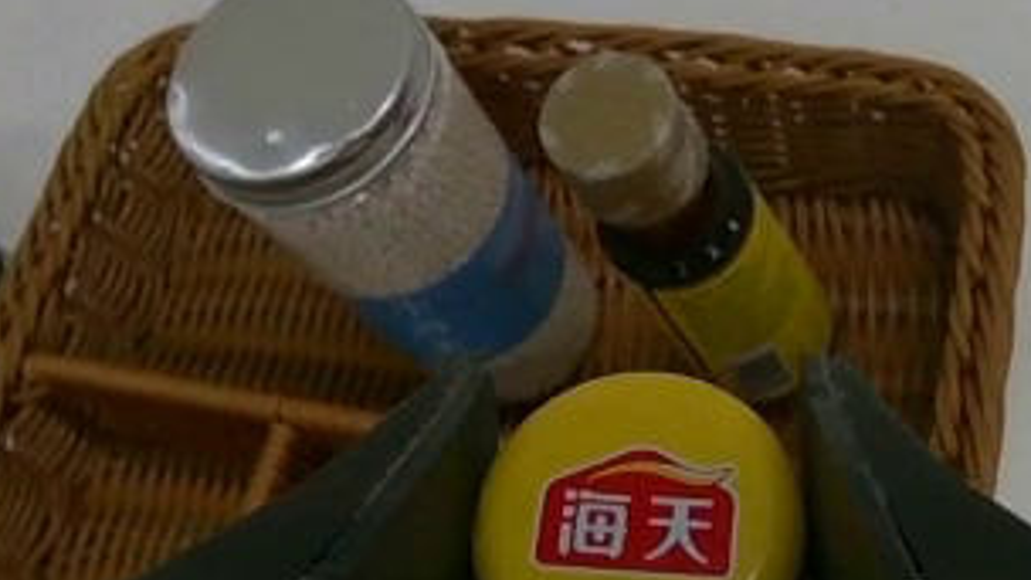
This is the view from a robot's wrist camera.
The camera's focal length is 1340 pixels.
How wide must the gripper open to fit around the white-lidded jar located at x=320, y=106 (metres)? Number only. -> 0.053
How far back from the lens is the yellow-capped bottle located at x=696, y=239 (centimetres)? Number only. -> 29.2
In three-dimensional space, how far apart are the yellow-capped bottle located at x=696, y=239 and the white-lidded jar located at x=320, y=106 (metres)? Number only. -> 0.085
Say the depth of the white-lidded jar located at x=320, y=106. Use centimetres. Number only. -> 28.1
